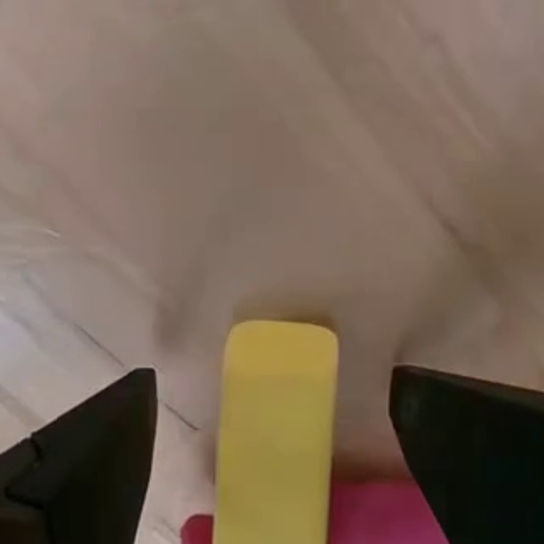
### Give the end-effector-frame move to the yellow block @ [276, 454], all three parts.
Left 0.2 centimetres / down 0.5 centimetres / back 1.3 centimetres.

